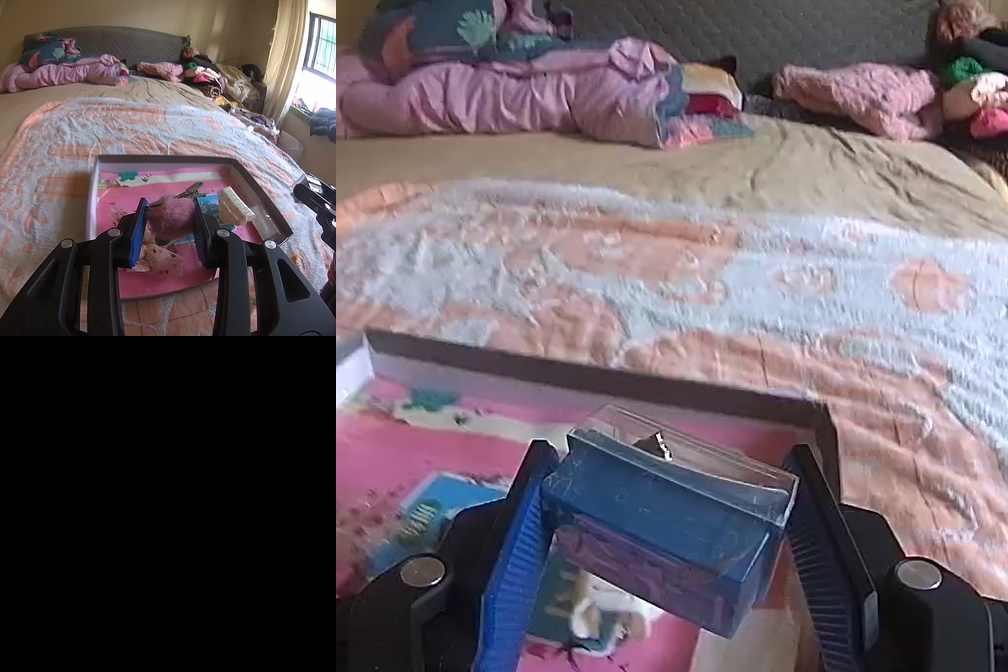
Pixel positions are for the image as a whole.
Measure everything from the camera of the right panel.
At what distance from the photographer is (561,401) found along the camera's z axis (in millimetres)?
351

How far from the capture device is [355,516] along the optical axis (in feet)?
0.782

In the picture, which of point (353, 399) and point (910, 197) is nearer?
point (353, 399)

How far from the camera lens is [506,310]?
0.477m

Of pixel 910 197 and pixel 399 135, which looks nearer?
pixel 910 197

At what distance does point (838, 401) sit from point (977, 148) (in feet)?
4.365

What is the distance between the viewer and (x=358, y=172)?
968mm

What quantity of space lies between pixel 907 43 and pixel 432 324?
1.825 meters

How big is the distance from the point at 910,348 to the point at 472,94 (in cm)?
119.5

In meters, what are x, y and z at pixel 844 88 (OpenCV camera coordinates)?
(0.466, -0.661, 1.457)

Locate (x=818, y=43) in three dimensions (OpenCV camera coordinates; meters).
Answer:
(0.480, -0.951, 1.737)

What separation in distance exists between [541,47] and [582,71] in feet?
0.534

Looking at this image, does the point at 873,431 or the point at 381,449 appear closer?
the point at 381,449

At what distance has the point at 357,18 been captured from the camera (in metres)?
2.116

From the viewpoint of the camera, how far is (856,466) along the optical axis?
32.5 cm

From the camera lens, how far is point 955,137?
145.5 cm

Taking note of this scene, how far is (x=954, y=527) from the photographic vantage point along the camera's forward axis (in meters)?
0.277

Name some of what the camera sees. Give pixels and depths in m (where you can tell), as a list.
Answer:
- pink quilt (502, 93): 1.252 m
- clear lid (666, 519)
